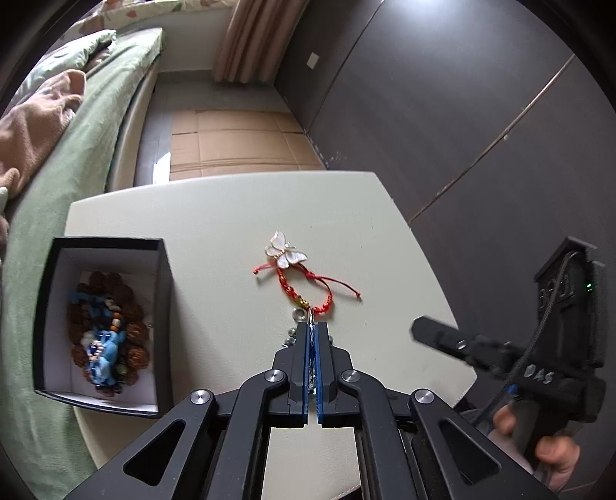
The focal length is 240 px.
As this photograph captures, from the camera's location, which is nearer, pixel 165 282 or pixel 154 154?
pixel 165 282

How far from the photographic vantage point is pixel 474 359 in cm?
10.5

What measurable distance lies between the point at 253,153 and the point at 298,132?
34.6cm

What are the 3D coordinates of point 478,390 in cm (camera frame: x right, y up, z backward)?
(55.1, -40.4, -54.8)

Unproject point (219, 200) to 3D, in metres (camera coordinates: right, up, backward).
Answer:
(-0.096, 0.071, -0.233)

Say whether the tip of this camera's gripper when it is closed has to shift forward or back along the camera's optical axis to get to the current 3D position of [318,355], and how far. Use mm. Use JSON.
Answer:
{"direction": "back", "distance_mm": 33}

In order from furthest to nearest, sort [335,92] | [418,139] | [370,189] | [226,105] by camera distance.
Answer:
[226,105] > [335,92] > [418,139] > [370,189]

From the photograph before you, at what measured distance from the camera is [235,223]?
0.229m

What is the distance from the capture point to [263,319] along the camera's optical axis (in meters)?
0.198

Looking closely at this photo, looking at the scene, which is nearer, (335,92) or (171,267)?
(171,267)

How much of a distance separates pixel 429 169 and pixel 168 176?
0.889 m

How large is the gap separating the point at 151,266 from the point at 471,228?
67.6 centimetres

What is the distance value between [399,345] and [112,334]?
0.262m

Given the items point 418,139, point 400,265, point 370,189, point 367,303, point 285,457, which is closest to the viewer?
point 285,457

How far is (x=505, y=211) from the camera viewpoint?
0.425 m

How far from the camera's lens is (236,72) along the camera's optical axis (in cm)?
103.2

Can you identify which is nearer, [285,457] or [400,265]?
[285,457]

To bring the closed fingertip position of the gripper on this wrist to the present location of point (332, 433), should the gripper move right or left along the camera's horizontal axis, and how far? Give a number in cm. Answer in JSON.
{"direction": "right", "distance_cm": 2.0}

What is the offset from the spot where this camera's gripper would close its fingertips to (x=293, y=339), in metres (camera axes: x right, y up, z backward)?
(-0.013, -0.026, -0.063)

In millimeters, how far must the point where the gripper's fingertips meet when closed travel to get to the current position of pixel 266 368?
78

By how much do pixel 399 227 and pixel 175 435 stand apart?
33.3 centimetres

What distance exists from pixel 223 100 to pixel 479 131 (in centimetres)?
128.1

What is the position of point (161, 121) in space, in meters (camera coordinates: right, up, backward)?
(-0.720, 0.708, -0.821)

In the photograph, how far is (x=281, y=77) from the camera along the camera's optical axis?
47.00 inches

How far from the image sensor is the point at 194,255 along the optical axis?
0.198 meters

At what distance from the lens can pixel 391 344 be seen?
0.232 metres

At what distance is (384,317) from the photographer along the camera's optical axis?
0.799 ft
